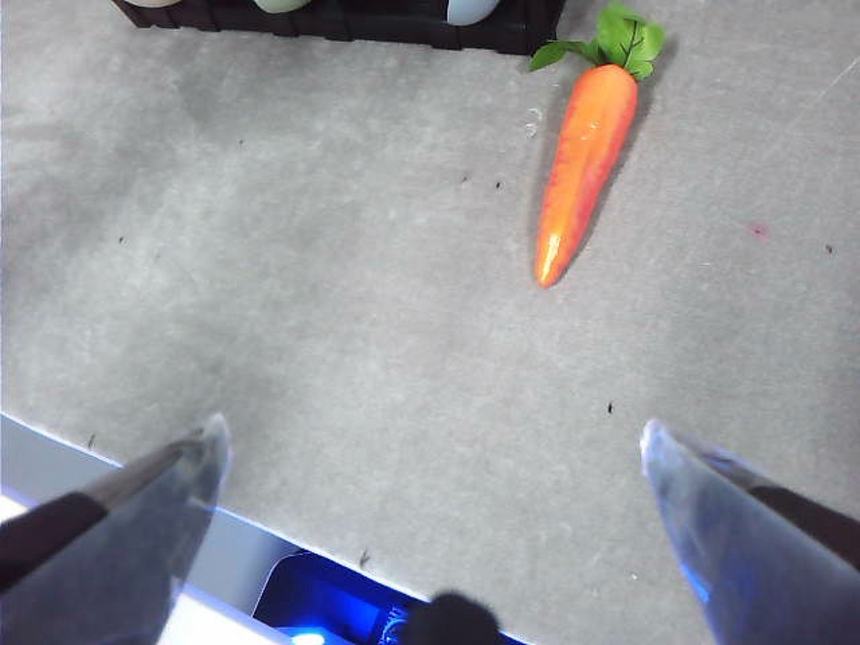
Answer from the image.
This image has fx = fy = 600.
distance camera to the carrot at pixel 585,153 = 0.362 m.
lateral correction for the carrot at pixel 585,153 = Right.
the carrot at pixel 585,153 vert. offset from the tool axis, wrist cam = Up: 0.034 m.
